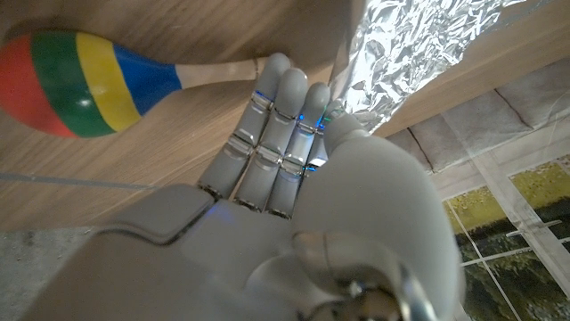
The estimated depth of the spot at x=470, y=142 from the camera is 44.9 cm.
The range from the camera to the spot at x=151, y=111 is 20.2 cm.
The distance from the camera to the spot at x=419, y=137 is 49.8 cm.
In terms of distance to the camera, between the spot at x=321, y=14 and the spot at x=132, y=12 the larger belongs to the spot at x=321, y=14.
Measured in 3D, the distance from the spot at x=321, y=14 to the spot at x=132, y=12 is 13.9 cm.
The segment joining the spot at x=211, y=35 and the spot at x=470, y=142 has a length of 55.9 cm.
